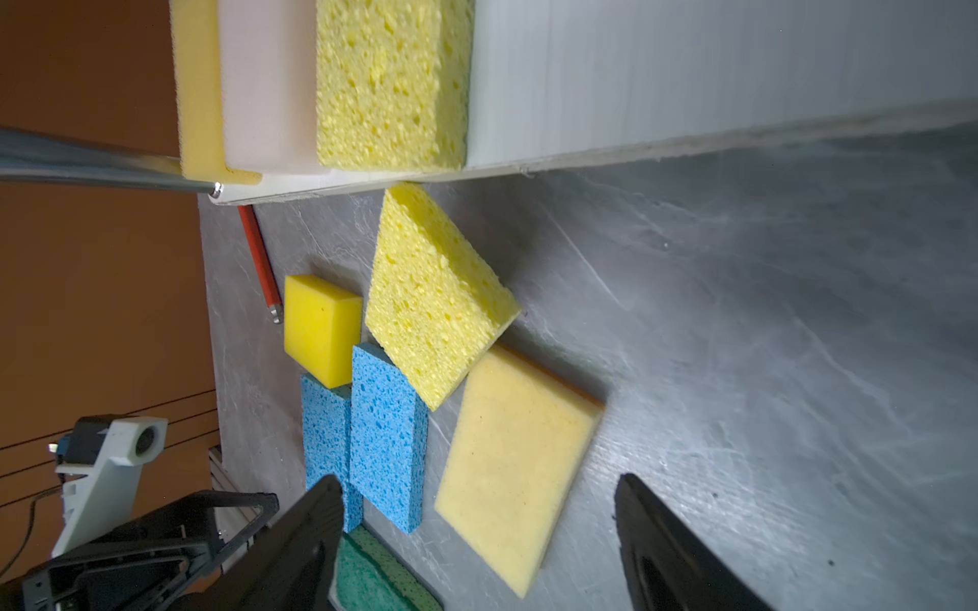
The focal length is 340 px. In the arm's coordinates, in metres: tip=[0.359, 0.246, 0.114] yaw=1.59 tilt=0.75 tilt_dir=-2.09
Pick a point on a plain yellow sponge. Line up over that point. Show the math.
Plain yellow sponge: at (443, 308)
Spot straight below the gripper: (597, 384)
Offset right in the picture ≈ -0.053 m
Offset up in the picture ≈ 0.038 m
Picture right, in the arm's axes = (cos(yaw), sin(yaw)) = (cos(1.59), sin(1.59)) = (-0.019, 1.000)
Picture up, in the arm's axes = (-sin(yaw), cos(yaw)) = (-1.000, -0.019)
Move = offset right × picture right + offset up × picture up = -0.053 × (-0.019, 1.000) + 0.038 × (-1.000, -0.019) = (-0.037, -0.054) m
Target = tip + move = (0.359, 0.246) + (-0.037, -0.054) = (0.322, 0.192) m
Distance to move = √((-0.037)² + (-0.054)²) = 0.065 m
Lined up to begin with (within 0.02 m)? 0.065 ≥ 0.02, so no
